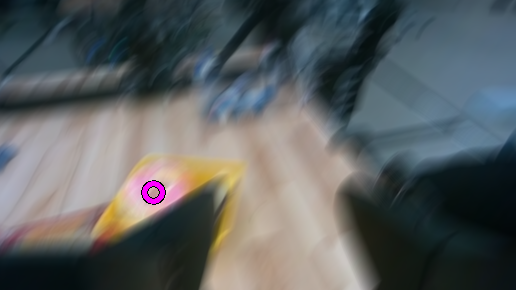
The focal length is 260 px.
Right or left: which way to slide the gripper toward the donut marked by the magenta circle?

left

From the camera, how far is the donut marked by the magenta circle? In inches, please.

13.4

